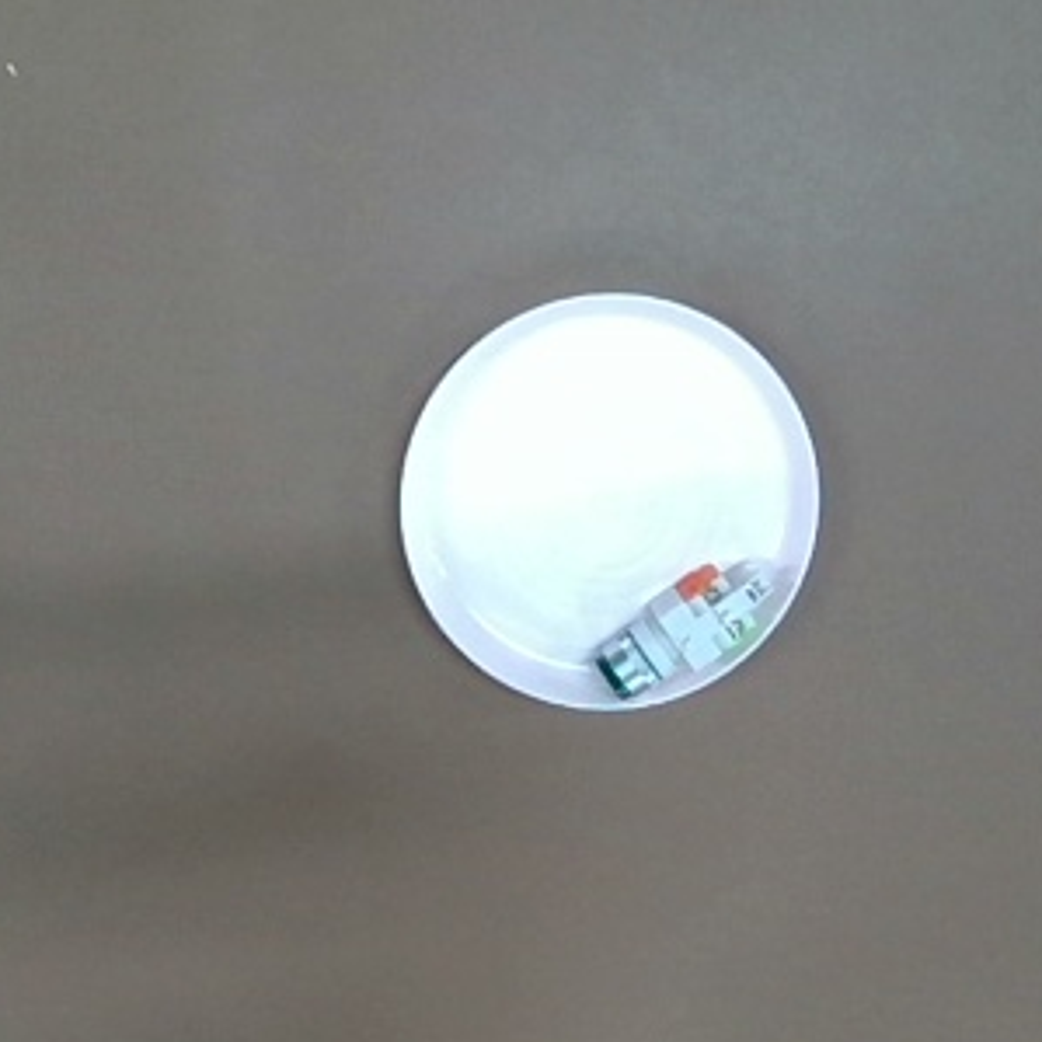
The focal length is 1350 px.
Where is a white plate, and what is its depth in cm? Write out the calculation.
Location: (611, 447)
Edge pixels: (462, 650), (758, 355)
Apparent span = √((758 − 462)² + (650 − 355)²) = 418 px
Physical span ≈ 18.4 cm
Depth = focal length × physical span ÷ apparent span = 1350 × 18.4 ÷ 418 = 59.4 cm
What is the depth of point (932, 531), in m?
0.61
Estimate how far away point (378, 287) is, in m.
0.60
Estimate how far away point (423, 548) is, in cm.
60.6
